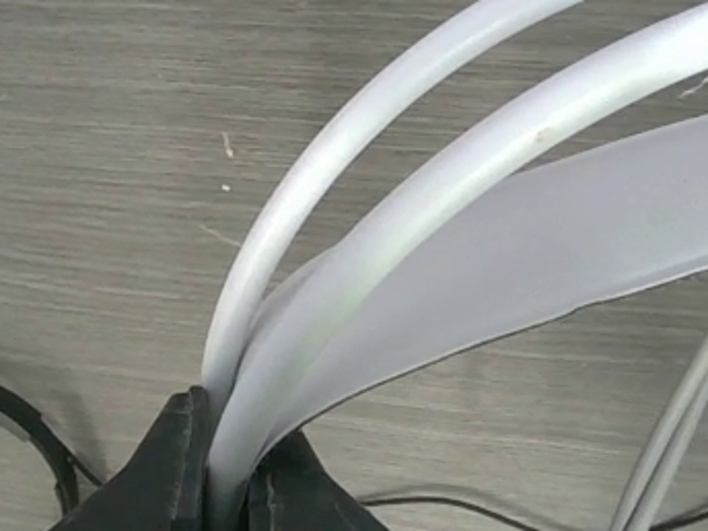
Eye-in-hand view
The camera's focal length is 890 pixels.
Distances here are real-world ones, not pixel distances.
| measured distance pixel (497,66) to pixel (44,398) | 9.4 inches |
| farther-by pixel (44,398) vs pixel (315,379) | 10.9 inches |
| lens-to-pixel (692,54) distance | 3.8 inches |
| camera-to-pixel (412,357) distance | 4.1 inches |
